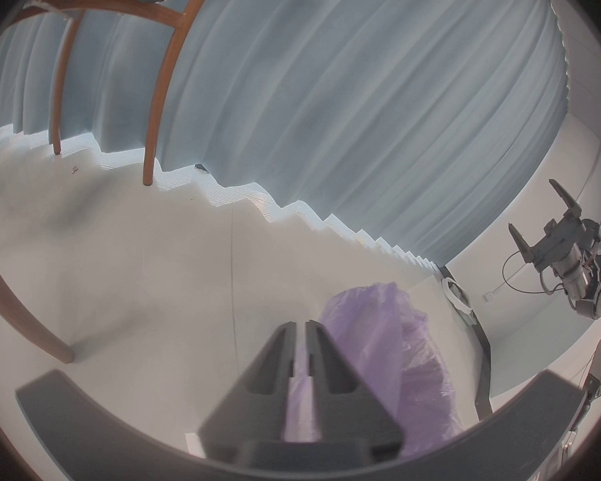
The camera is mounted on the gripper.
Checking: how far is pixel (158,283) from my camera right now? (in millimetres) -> 274 mm.
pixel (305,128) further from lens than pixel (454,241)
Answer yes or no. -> No.
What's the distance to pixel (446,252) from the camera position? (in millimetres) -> 1495 mm.
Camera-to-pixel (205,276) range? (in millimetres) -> 345 mm.
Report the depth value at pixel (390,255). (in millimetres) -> 1048 mm.
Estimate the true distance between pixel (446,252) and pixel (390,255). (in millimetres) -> 1017 mm.
